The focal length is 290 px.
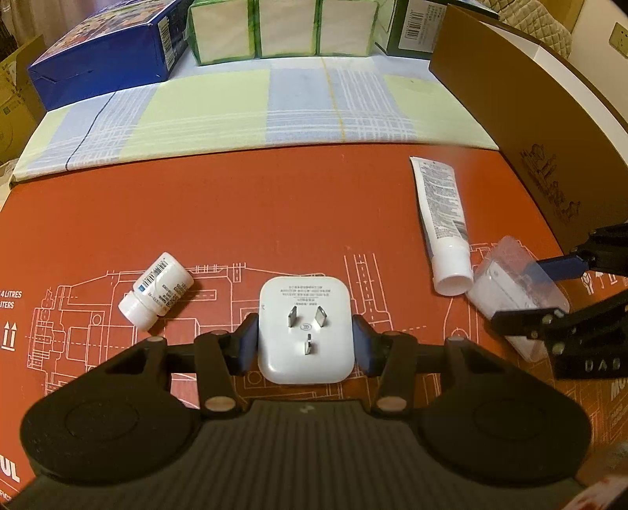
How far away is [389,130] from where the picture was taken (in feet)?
0.88

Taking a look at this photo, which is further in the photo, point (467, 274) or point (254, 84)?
point (254, 84)

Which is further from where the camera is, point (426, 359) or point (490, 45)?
point (490, 45)

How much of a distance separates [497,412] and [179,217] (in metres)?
0.22

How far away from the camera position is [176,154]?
23.9 centimetres

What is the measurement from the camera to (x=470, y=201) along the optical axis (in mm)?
235

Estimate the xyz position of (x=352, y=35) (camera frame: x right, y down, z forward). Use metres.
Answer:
(0.061, -0.294, 0.318)

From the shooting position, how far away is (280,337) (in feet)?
0.43

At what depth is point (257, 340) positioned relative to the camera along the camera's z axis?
0.429ft

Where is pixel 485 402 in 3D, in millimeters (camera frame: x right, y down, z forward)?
(42, 37, 53)

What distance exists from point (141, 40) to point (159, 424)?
1.264 ft

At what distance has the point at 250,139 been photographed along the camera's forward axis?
0.25 meters

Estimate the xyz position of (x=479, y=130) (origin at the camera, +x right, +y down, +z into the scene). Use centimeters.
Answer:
(20.9, -14.5, 28.9)

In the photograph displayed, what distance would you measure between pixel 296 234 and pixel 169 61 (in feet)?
1.02

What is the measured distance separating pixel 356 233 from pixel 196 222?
119mm

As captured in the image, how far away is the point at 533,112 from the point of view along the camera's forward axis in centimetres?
20.8

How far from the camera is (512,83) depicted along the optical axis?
0.22 metres

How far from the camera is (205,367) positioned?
76 mm

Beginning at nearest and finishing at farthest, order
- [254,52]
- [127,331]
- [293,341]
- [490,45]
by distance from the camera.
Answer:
[293,341]
[127,331]
[490,45]
[254,52]

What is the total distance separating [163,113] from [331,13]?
0.806 feet

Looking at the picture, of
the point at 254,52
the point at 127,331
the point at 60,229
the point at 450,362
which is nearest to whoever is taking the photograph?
the point at 450,362

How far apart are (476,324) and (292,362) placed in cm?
13.8

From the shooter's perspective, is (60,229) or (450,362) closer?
(450,362)
